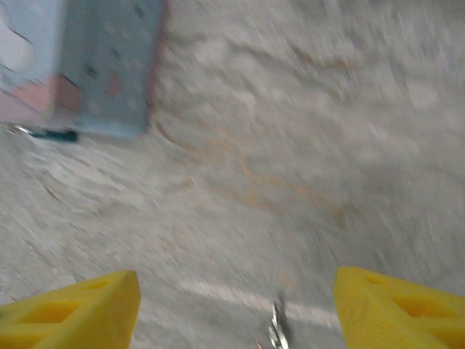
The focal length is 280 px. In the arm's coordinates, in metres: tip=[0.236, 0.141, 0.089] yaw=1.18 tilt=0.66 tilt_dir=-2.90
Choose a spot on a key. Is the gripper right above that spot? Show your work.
Key: pixel (276, 331)
Spot straight below the gripper: (291, 244)
Gap right in the image ~ -0.010 m
Gap up in the image ~ -0.052 m
Image right, in the arm's axes = (cos(yaw), sin(yaw)) = (cos(1.18), sin(1.18)) = (0.381, 0.925)
Image up, in the arm's axes = (-sin(yaw), cos(yaw)) = (-0.925, 0.381)
Move = gap right * image right + gap up * image up = -0.010 * (0.381, 0.925) + (-0.052) * (-0.925, 0.381) = (0.044, -0.029) m
Goal = tip + move = (0.236, 0.141) + (0.044, -0.029) = (0.280, 0.112) m
Distance to move = sqrt(0.044**2 + (-0.029)**2) = 0.053 m
Lined up (within 0.02 m)? 0.053 >= 0.02, so no
